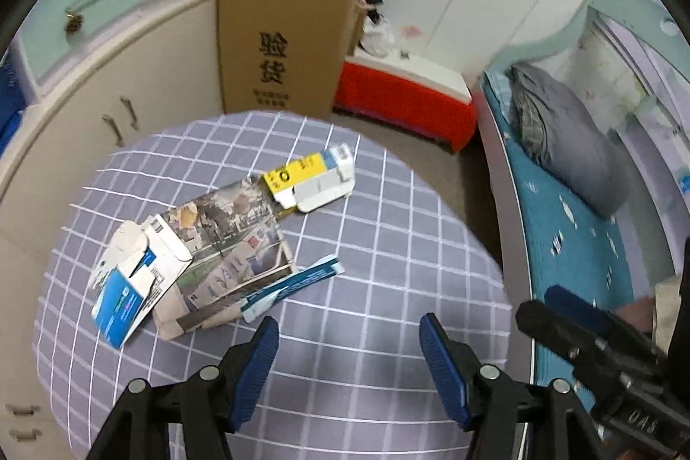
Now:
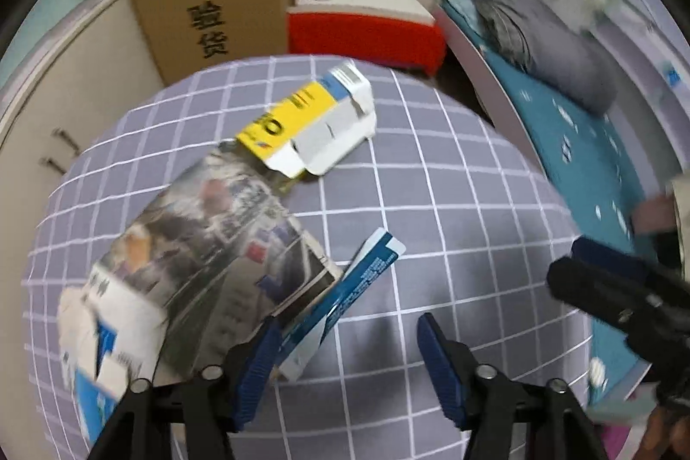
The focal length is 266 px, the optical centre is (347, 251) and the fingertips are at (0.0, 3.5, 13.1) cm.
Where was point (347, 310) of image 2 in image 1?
[293, 293]
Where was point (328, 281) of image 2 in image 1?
[287, 272]
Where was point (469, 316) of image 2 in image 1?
[375, 329]
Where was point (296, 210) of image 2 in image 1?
[284, 229]
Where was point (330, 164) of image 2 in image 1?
[313, 207]
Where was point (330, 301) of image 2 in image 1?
[284, 283]
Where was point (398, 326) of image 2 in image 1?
[324, 318]
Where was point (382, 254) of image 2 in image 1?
[326, 269]
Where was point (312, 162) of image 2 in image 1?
[302, 203]
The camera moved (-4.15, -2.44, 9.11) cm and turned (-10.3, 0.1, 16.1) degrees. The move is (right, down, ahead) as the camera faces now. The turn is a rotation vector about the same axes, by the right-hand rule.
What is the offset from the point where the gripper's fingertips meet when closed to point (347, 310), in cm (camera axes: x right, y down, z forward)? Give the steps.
Same point in image 1: (293, 293)
Lens distortion: small
With the camera's turn undone = (293, 293) rotated by (10.3, -0.1, -16.1) degrees = (300, 259)
Parallax in y = 259 - 310 = -51 px
Pixels from centre = 259 - 251 = 8 px
Depth = (focal length * move down - pixels from centre * move ahead) / parallax = (266 * (-2.44) - 8 * 9.11) / (-51) = (-649.04 - 72.88) / (-51) = -721.92 / (-51) = 14.2 cm
Right of the camera = (x - centre x) * depth / focal length = (347 - 347) * 14.2 / 266 = 0.0 cm
Down from the camera = (y - centre y) * depth / focal length = (310 - 251) * 14.2 / 266 = 3.1 cm
Offset = (right, down, depth) - fingertips = (0.0, 3.1, 14.2) - (0.0, 3.5, 13.1) = (0.0, -0.4, 1.1) cm
Between the fingers? maybe
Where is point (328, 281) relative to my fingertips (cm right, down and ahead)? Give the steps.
Same point in image 1: (287, 272)
Lens distortion: small
With the camera's turn undone = (287, 272) rotated by (10.3, -0.1, -16.1) degrees = (288, 241)
Parallax in x = 288 - 328 = -40 px
Pixels from centre = 288 - 347 = -59 px
Depth = (focal length * move right - pixels from centre * move ahead) / parallax = (266 * (-4.15) - (-59) * 9.11) / (-40) = (-1103.9 - (-537.49)) / (-40) = -566.41 / (-40) = 14.2 cm
Right of the camera = (x - centre x) * depth / focal length = (328 - 347) * 14.2 / 266 = -1.0 cm
Down from the camera = (y - centre y) * depth / focal length = (281 - 251) * 14.2 / 266 = 1.6 cm
Offset = (right, down, depth) - fingertips = (-1.0, 1.6, 14.2) - (0.0, 3.5, 13.1) = (-1.0, -1.9, 1.1) cm
Between the fingers? no
